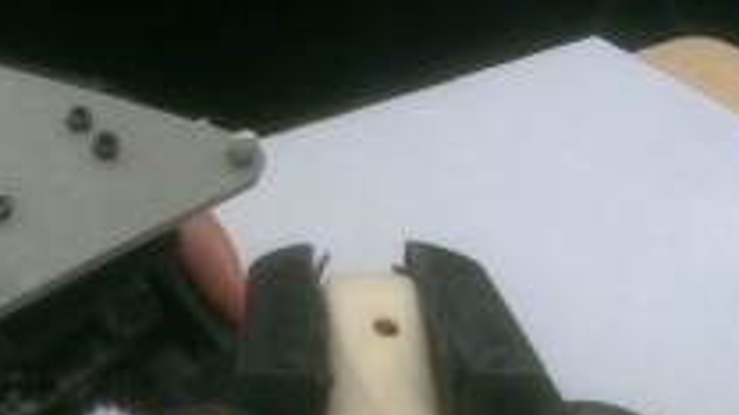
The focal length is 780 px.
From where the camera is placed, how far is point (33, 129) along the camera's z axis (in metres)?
0.122

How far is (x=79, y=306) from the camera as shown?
0.520 ft

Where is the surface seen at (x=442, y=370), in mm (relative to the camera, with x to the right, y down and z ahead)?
(8, 18, 87)

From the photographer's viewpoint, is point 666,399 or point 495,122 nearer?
point 666,399

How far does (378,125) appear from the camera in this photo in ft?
1.707

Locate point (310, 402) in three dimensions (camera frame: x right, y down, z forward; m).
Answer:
(-0.006, 0.020, 0.079)

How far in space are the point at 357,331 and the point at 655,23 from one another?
160.6 cm

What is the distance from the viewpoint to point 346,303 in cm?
10.3

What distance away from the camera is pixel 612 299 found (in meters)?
0.375

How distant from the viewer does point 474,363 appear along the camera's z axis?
0.080 metres

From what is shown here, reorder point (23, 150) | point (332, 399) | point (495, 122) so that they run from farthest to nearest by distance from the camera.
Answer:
1. point (495, 122)
2. point (23, 150)
3. point (332, 399)

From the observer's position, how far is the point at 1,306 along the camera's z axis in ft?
0.354

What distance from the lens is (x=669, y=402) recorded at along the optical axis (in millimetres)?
325

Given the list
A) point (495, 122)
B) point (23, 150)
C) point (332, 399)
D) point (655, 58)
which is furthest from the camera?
point (655, 58)

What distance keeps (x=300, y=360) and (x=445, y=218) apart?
1.173ft

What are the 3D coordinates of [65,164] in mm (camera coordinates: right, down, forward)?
(-49, -7, 122)

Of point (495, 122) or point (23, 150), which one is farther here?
point (495, 122)

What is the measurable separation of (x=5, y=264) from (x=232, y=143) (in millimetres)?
43

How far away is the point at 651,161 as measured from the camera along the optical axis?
1.527ft

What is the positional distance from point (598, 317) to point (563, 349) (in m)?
0.028

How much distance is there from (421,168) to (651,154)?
13.3 centimetres

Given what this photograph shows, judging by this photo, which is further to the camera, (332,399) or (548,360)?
(548,360)

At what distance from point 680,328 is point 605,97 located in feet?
0.689
